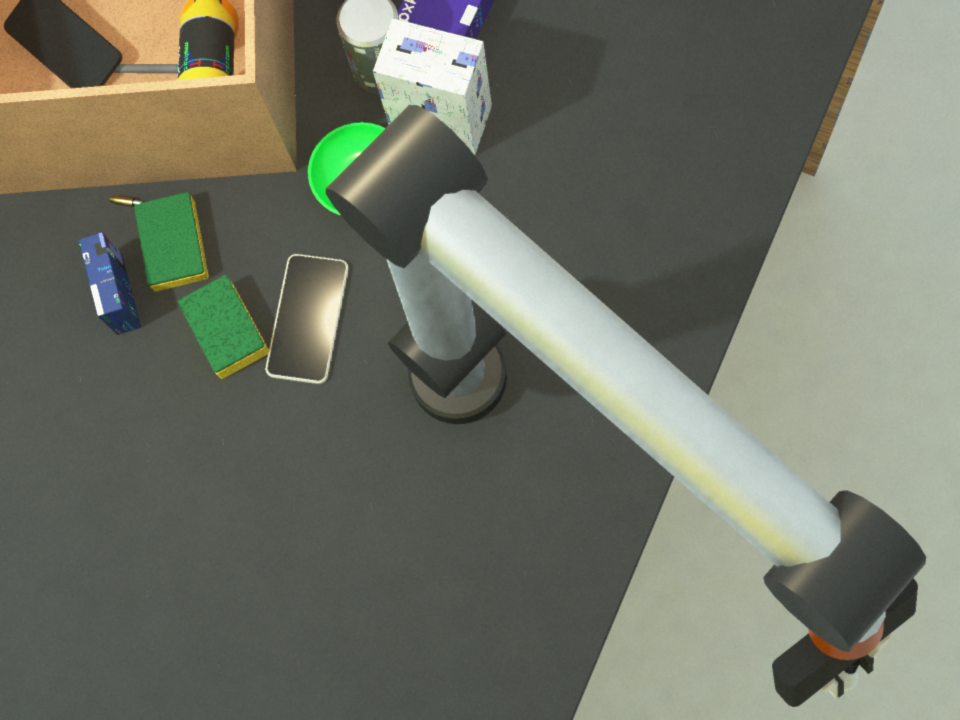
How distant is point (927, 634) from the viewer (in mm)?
2225

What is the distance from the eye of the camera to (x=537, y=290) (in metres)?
1.009

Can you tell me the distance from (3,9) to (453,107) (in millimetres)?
588

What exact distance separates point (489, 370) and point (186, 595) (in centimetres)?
39.3

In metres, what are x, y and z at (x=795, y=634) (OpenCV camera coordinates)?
(0.484, 0.421, 2.238)

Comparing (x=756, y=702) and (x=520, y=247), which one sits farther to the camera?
(x=756, y=702)

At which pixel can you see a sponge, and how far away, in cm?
(223, 327), 156.2 cm

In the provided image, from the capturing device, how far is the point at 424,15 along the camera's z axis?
162.7 centimetres

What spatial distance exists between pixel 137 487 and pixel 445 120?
0.512 metres

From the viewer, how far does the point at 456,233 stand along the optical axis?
1.006m

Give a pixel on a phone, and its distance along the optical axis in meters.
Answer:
[307,319], 1.584 meters

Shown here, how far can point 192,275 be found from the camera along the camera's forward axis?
1.591m

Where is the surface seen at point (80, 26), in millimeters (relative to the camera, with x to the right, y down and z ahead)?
(-458, -382, 1671)

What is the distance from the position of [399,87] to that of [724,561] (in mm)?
1072

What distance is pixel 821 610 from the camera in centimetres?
100.5

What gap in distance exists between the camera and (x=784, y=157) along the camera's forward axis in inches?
63.28

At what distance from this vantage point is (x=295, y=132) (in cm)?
165.0

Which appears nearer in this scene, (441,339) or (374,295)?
(441,339)

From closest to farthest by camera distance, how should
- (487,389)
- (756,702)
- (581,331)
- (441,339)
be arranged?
(581,331)
(441,339)
(487,389)
(756,702)
